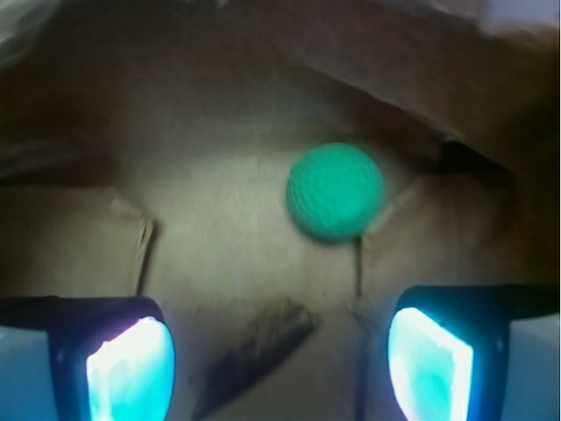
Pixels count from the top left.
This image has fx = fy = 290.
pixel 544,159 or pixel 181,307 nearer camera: Pixel 544,159
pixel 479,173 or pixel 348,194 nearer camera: Pixel 348,194
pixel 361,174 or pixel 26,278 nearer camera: Pixel 361,174
